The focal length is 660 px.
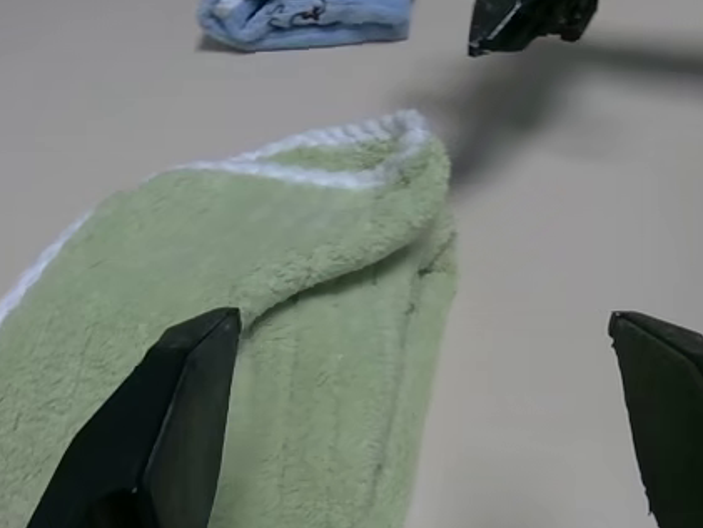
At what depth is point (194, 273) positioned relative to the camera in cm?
20.2

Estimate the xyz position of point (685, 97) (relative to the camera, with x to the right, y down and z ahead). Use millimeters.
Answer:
(187, -93, 365)

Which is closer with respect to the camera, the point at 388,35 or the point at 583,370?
the point at 583,370

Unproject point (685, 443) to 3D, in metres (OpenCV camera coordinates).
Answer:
(0.047, 0.025, 0.091)

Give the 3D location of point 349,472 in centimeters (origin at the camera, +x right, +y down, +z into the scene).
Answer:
(0.0, 5.5, 17.5)

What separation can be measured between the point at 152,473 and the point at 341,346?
0.390 ft

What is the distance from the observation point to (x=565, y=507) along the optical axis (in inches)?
7.56

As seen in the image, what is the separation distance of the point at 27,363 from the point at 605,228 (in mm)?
229

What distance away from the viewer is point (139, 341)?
0.600ft

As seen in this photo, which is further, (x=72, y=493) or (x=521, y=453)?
(x=521, y=453)

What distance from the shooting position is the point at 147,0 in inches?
23.25

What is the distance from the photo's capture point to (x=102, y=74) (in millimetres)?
471

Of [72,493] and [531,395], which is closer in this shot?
[72,493]

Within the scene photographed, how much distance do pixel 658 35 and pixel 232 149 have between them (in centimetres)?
28.9

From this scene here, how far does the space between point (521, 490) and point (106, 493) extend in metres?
0.153

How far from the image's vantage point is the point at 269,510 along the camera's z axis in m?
0.168

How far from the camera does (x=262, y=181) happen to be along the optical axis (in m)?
0.241

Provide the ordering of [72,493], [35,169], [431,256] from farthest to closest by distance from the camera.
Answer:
[35,169] > [431,256] > [72,493]

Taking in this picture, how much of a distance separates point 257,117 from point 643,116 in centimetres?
21.9

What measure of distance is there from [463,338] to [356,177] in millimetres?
72

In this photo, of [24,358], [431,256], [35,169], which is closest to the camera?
[24,358]

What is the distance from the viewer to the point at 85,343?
0.184 m

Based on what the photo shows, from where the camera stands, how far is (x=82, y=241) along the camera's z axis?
0.708 feet
